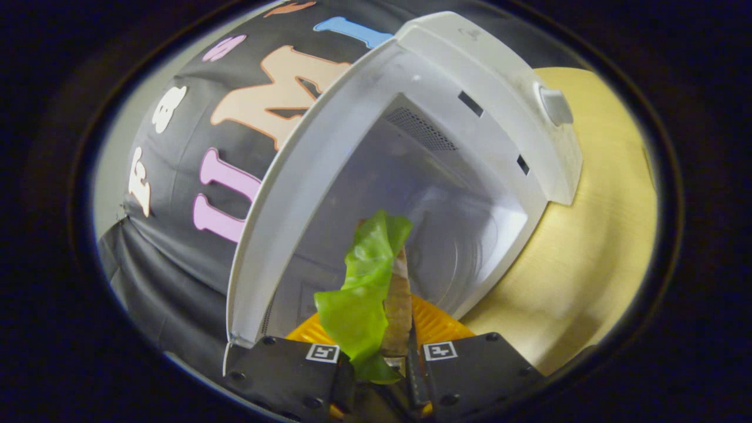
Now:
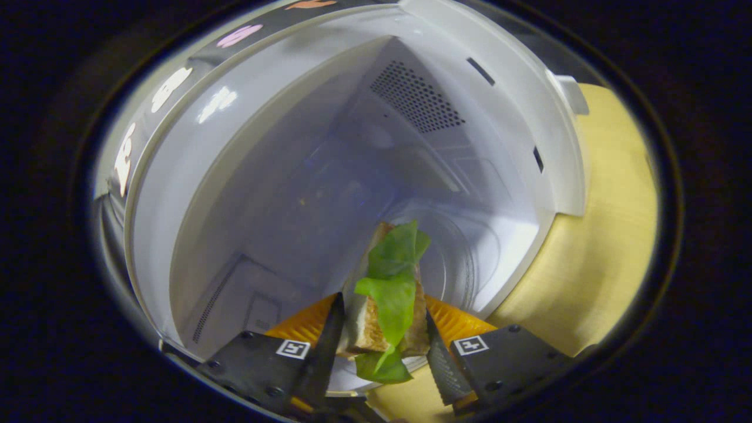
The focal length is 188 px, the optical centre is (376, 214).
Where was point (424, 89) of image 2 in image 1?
[426, 127]
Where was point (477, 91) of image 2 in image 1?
[467, 124]
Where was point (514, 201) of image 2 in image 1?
[506, 197]
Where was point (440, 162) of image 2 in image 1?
[446, 168]
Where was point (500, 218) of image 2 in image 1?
[497, 207]
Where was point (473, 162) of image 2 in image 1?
[470, 171]
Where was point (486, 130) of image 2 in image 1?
[475, 153]
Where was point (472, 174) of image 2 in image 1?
[470, 178]
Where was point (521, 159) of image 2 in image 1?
[506, 168]
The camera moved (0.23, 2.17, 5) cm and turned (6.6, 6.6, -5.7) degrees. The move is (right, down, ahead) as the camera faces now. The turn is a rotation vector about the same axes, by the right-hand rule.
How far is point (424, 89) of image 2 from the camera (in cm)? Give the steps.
Same point in image 1: (426, 127)
Lens distortion: too large to triangulate
Depth ≈ 7.6 cm
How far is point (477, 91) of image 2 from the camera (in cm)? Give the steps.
Same point in image 1: (467, 124)
Lens distortion: too large to triangulate
Depth ≈ 6.5 cm
